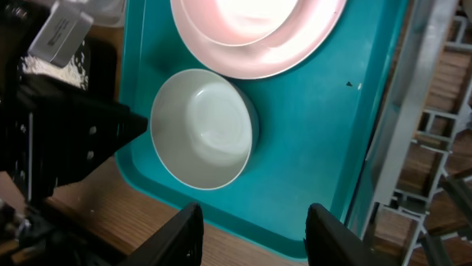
- In this wrist-cam shot, is the pale pink bowl at (238, 4) on the left or the right side of the fingers?
- Left
- In the wrist camera image, what side-to-side and up-down translation aligns the tool tip with the pale pink plate at (256, 61)?
- 0.002 metres to the right, 0.013 metres up
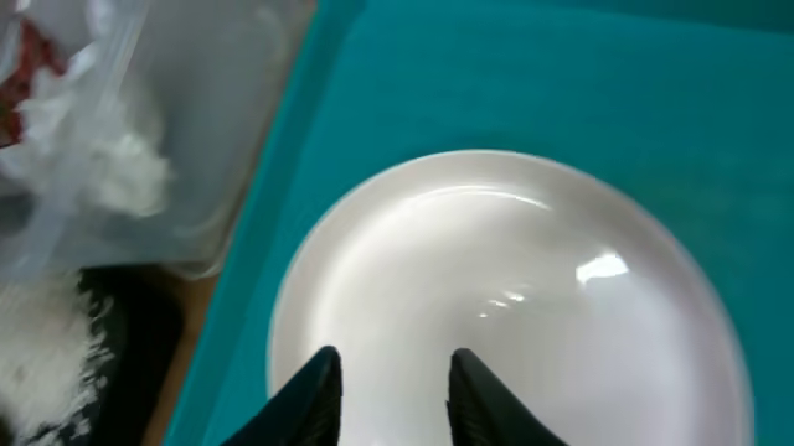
- In this wrist-cam shot, is the plate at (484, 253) on the left or the right side of the fingers?
- Right
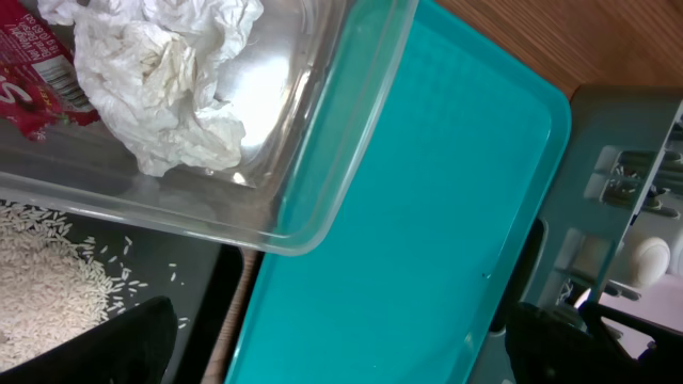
- In this wrist-cam shot, is the white tissue on the left or the right side of the fingers?
- Left
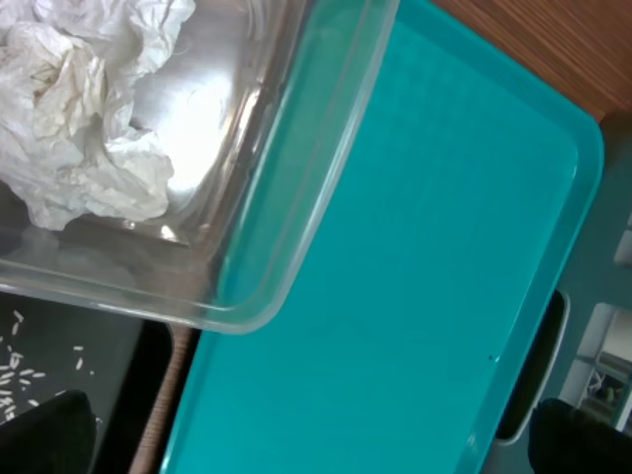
- In this wrist-cam shot, is the white tissue on the left or the right side of the fingers?
- Left
